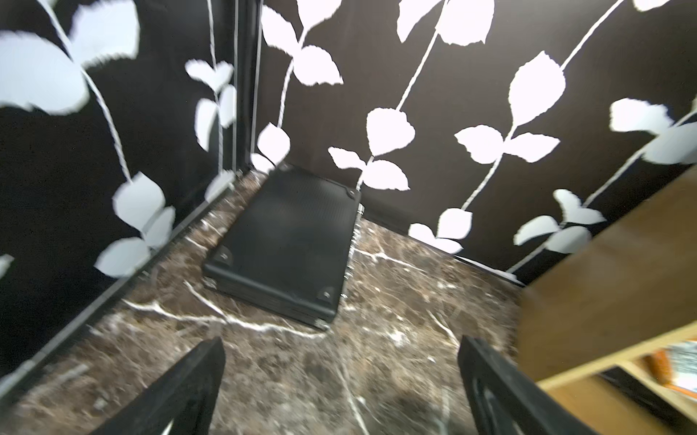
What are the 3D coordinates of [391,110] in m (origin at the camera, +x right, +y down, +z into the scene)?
(0.097, -0.186, 0.479)

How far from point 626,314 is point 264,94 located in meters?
0.681

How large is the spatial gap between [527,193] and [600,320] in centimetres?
23.7

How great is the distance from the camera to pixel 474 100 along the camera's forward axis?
43.6 centimetres

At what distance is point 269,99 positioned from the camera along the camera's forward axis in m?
0.527

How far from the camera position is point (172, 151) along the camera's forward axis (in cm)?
40.8

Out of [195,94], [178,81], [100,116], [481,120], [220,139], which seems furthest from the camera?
[220,139]

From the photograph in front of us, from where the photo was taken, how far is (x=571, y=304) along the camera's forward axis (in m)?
0.422

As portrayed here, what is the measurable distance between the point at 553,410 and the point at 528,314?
0.591 metres

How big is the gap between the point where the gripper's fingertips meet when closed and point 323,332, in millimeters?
315

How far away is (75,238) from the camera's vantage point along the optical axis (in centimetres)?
30.8

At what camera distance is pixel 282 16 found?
0.436 metres

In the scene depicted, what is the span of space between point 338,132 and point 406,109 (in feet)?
0.481

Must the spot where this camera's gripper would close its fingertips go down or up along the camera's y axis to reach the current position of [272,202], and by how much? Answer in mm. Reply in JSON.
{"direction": "up", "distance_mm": 66}

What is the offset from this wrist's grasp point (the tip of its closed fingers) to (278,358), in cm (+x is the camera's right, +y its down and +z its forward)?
(-8.8, 14.1, 24.4)

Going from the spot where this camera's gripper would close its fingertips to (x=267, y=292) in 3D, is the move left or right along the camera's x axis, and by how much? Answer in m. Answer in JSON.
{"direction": "left", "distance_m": 0.104}

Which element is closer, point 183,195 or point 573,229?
point 183,195

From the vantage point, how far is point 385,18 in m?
0.403

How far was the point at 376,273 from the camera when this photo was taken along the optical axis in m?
0.499

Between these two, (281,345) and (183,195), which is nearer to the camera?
(281,345)

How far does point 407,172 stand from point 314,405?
1.407ft

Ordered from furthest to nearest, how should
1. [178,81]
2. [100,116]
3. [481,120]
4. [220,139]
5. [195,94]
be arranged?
[220,139] → [481,120] → [195,94] → [178,81] → [100,116]

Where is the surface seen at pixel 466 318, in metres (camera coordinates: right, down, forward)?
(0.250, 0.202, 0.490)

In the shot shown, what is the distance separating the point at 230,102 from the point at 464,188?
52.2 centimetres

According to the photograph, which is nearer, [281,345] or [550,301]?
[281,345]

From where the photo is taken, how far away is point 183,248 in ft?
1.336

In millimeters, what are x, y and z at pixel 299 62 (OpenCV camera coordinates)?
(-82, -268, 472)
